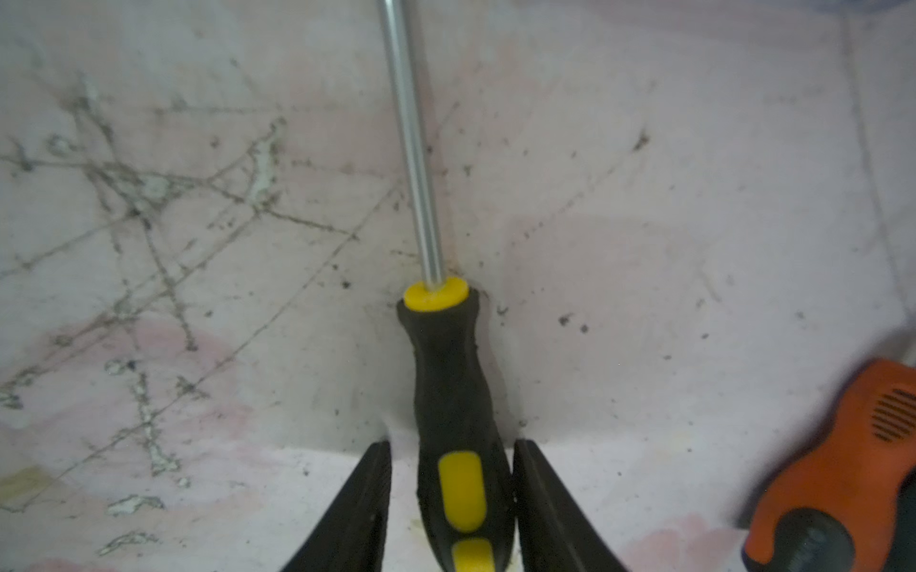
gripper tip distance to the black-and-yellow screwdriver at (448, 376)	3.6cm
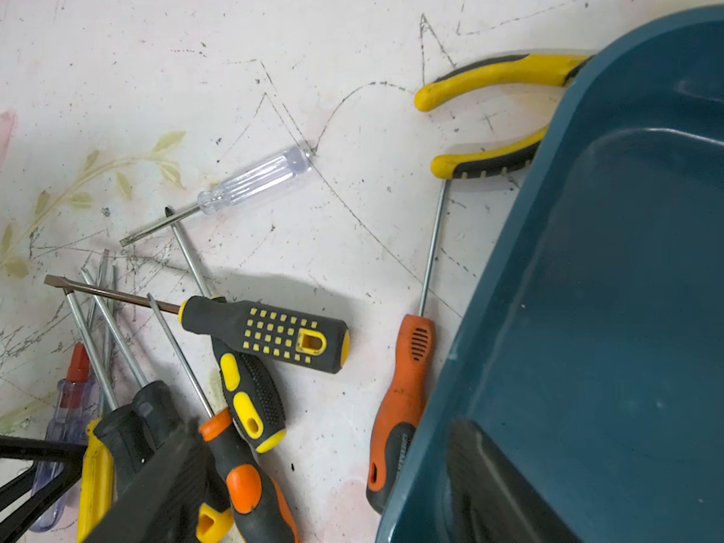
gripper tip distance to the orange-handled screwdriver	10.7cm
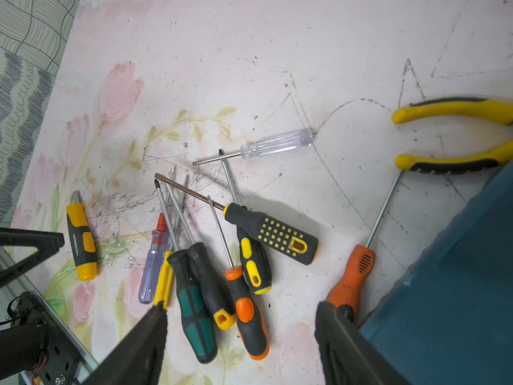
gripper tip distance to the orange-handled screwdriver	12.7cm
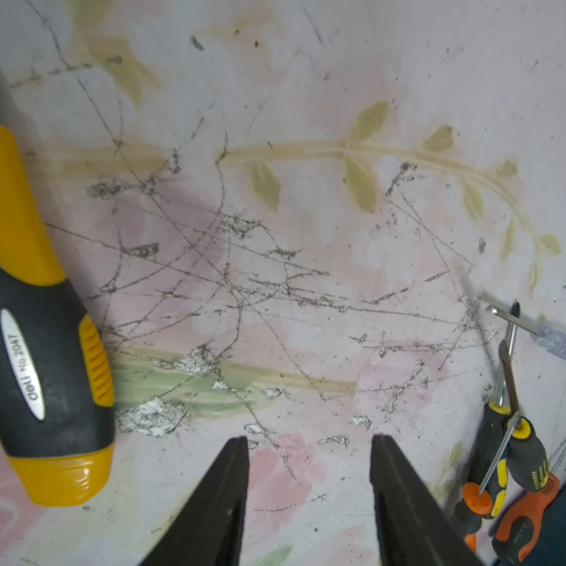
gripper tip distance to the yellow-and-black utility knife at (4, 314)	10.7cm
